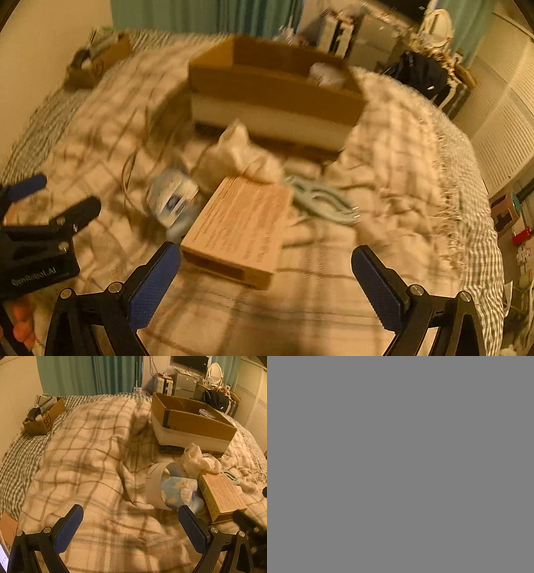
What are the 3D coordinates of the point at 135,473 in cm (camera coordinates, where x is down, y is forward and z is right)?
(2.1, 27.0, 0.6)

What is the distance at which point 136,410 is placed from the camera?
1.330 feet

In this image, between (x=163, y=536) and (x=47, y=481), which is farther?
(x=47, y=481)

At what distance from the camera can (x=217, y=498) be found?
0.479 feet

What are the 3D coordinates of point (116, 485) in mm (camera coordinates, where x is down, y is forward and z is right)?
(41, 226, -35)

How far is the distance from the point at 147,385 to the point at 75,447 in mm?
2316

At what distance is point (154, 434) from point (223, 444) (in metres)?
0.21

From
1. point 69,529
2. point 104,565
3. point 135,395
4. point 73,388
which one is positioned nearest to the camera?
point 69,529

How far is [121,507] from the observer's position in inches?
7.60

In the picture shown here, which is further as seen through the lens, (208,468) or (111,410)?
(111,410)

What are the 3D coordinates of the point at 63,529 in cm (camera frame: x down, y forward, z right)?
(4.6, 6.2, -5.0)

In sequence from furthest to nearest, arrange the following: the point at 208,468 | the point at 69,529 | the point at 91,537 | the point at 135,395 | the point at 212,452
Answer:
the point at 135,395
the point at 212,452
the point at 208,468
the point at 91,537
the point at 69,529

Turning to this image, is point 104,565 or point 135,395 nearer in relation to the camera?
point 104,565

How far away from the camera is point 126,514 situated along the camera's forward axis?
17.7 cm

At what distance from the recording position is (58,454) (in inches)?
9.08

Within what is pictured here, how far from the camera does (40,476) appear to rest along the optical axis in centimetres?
20.7

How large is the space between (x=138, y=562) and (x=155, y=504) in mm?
93

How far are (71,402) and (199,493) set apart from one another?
2.411 feet

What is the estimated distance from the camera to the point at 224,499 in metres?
0.14

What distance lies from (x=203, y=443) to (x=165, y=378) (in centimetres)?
187.7

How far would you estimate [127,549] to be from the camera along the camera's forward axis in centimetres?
12.5

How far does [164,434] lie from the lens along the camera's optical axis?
0.24 metres

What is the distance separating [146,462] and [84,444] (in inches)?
6.07
